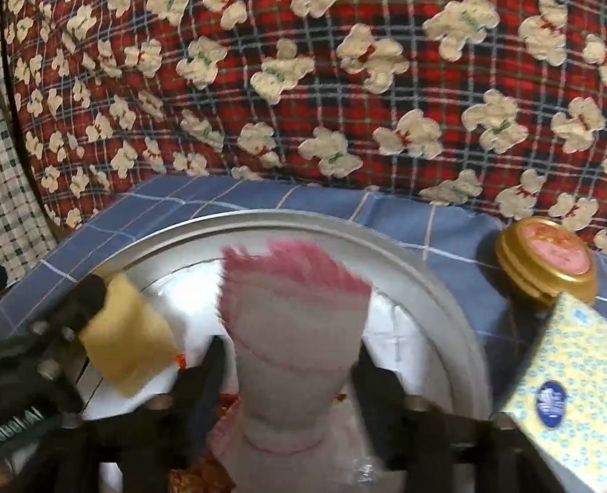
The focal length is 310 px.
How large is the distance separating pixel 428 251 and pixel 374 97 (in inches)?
6.70

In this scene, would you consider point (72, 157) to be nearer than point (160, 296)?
No

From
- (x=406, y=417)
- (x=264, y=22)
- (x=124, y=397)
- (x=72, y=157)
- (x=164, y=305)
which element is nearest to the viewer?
(x=406, y=417)

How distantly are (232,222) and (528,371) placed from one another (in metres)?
0.235

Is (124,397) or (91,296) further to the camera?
(124,397)

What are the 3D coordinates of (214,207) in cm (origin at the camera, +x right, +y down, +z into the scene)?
(-11.0, -5.0, 37.3)

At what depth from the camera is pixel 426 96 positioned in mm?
275

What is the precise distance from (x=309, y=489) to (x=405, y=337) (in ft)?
0.395

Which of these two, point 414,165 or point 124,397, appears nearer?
point 124,397

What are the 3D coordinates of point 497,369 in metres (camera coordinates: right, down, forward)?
(0.146, 0.088, 0.183)

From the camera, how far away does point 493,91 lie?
0.242m

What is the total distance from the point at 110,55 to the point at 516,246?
1.898ft

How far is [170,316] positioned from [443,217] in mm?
307

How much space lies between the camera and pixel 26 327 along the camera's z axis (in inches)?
2.88

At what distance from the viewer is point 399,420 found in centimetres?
7.0

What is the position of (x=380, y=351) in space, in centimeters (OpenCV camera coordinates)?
(5.4, 7.2, 19.9)

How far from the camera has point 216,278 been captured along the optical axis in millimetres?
252

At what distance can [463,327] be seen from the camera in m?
0.140

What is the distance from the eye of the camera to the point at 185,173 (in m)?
0.497

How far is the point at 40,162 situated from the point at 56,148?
0.085m

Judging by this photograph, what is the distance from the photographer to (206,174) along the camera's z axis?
485 mm

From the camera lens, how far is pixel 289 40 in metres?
0.279

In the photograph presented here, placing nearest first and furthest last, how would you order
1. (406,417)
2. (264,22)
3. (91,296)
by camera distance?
(406,417)
(91,296)
(264,22)
